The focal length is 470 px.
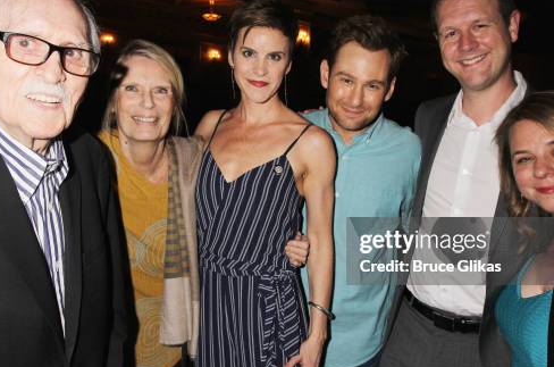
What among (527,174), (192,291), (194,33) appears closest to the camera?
(527,174)

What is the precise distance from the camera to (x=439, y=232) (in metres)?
2.10

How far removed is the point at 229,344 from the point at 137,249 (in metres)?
0.58

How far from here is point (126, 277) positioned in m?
2.08

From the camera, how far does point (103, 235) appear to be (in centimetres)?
158

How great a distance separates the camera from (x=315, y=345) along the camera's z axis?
1951mm

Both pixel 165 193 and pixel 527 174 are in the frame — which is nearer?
pixel 527 174

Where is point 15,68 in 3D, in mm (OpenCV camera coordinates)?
(-668, -293, 1194)

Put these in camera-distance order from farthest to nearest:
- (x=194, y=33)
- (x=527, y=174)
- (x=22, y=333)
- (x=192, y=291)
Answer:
(x=194, y=33) → (x=192, y=291) → (x=527, y=174) → (x=22, y=333)

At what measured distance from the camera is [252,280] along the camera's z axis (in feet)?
6.26

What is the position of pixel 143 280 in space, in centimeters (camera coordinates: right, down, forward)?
(-59, 43, 210)

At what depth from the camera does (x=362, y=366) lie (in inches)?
87.3

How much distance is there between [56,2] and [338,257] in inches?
59.9

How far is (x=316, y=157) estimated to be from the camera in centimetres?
193

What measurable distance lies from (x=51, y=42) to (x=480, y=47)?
1764 mm

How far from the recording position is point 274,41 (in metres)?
1.95

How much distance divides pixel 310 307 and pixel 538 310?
86cm

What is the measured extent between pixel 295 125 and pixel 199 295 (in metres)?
0.84

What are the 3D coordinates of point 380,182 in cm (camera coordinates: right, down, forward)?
(48, -1, 215)

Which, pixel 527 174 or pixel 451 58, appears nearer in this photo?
pixel 527 174

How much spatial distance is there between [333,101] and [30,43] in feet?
4.36

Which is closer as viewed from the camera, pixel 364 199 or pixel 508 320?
pixel 508 320

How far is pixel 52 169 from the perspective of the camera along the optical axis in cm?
139
